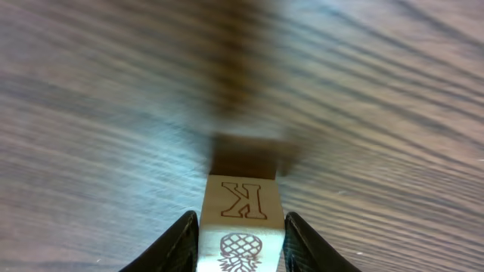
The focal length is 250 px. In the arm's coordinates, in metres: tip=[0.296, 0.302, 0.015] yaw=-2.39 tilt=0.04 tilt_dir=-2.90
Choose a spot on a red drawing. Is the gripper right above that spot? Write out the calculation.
Red drawing: at (240, 245)
Spot straight below the gripper: (239, 225)
Error right in the image ≈ 0.001 m
Error up in the image ≈ -0.001 m
Image right, in the arm's axes = (cos(yaw), sin(yaw)) = (cos(-2.39), sin(-2.39)) = (-0.731, -0.683)
Image up, in the arm's axes = (-sin(yaw), cos(yaw)) = (0.683, -0.731)
Move = error right · image right + error up · image up = 0.001 · (-0.731, -0.683) + (-0.001) · (0.683, -0.731) = (-0.001, 0.000) m
New position = tip + move = (0.296, 0.302) + (-0.001, 0.000) = (0.295, 0.302) m
Distance to move = √((-0.001)² + 0.000²) = 0.001 m
Lined up (within 0.02 m)? 0.001 < 0.02, so yes
